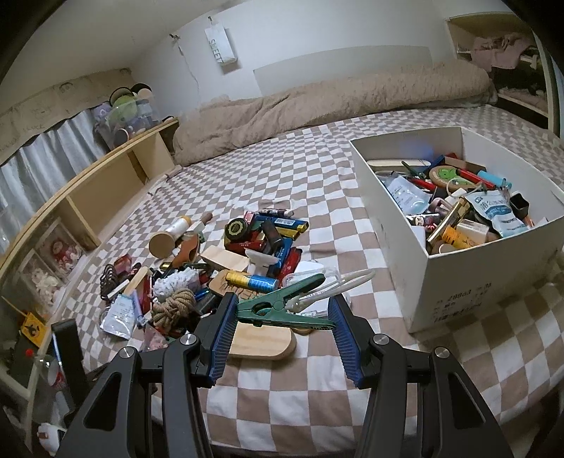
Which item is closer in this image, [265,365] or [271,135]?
[265,365]

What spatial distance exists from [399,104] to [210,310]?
43.49 inches

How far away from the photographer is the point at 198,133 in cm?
102.3

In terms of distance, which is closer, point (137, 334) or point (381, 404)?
point (381, 404)

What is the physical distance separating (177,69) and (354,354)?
167.0 cm

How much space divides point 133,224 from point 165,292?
1.936 ft

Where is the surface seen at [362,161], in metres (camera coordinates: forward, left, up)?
(0.273, -0.109, 0.111)

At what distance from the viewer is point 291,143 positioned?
2.671 feet

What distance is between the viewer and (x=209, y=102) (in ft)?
3.52

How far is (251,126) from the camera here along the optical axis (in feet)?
3.28

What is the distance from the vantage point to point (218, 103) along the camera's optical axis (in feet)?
3.42

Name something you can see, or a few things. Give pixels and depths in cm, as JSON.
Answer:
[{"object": "white box", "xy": [455, 268], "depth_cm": 12.0}, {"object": "wooden block", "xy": [261, 344], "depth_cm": 20.8}, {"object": "green clothes peg", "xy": [282, 310], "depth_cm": 11.8}, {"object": "checked bedspread", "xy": [317, 388], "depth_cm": 17.2}, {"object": "white plastic clip", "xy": [331, 287], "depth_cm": 12.9}]

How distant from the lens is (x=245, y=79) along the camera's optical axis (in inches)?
41.40

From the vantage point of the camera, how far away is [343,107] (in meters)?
0.85

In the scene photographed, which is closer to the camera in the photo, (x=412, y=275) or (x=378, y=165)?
(x=412, y=275)

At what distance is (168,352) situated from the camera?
6.6 cm

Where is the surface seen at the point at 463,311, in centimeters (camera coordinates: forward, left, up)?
(15.9, -18.4, -7.1)

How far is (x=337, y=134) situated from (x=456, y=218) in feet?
2.23
